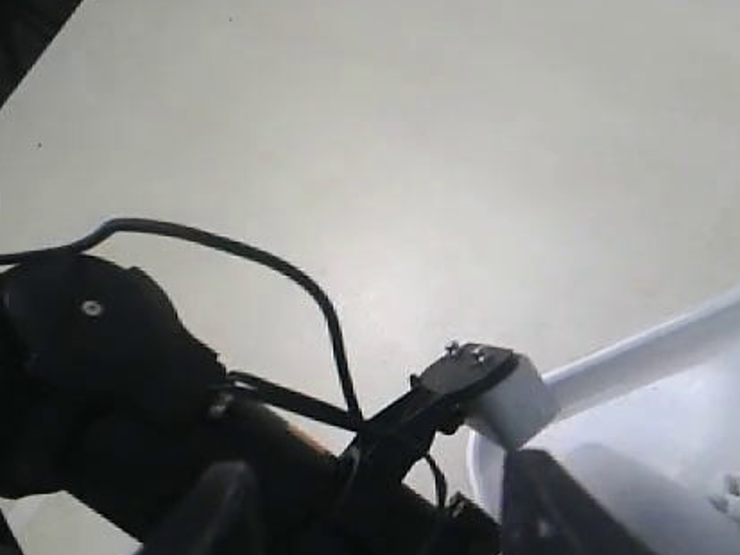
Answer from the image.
- the point at (43,400) depth estimate: 23.9 centimeters
- direct distance the point at (228,74)–the point at (43,400): 42.8 centimeters
- dist the point at (185,317) to the point at (622,362): 28.0 centimeters
- the point at (185,317) depth from viewpoint: 54.1 centimeters
- farther from lens, the point at (622,362) or the point at (131,434): The point at (622,362)
- distant one of the point at (33,49), the point at (228,74): The point at (33,49)
- camera range to the point at (427,101): 50.5 centimeters
